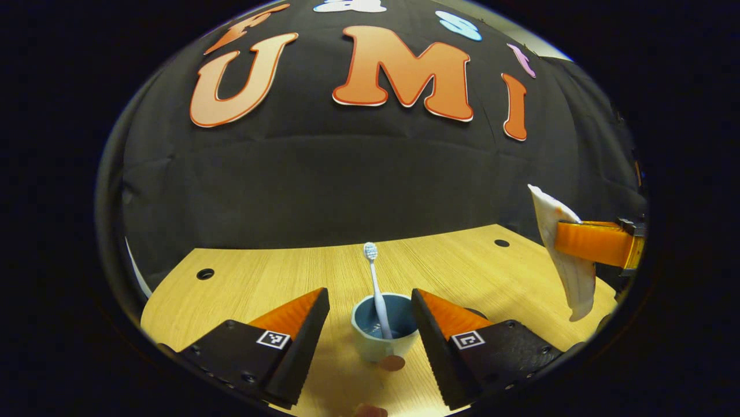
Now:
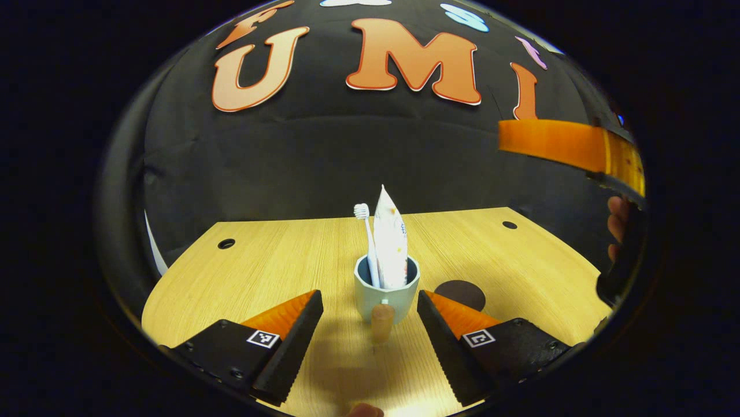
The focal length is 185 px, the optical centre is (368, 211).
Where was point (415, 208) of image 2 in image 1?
[404, 233]
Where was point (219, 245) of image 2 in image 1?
[198, 275]
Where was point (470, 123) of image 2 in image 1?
[461, 140]
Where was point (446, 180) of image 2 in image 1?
[436, 202]
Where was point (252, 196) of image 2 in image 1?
[229, 222]
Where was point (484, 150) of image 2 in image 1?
[474, 169]
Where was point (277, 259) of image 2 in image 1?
[261, 296]
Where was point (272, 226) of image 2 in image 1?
[253, 255]
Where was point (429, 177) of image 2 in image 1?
[419, 200]
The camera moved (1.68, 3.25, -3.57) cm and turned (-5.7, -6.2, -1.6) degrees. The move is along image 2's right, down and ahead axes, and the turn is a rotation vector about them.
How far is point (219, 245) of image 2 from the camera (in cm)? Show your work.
Same point in image 1: (198, 275)
Lens distortion: too large to triangulate
Estimated depth ≈ 37.9 cm
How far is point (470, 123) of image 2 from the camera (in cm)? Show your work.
Same point in image 1: (461, 140)
Lens distortion: too large to triangulate
Estimated depth ≈ 41.5 cm
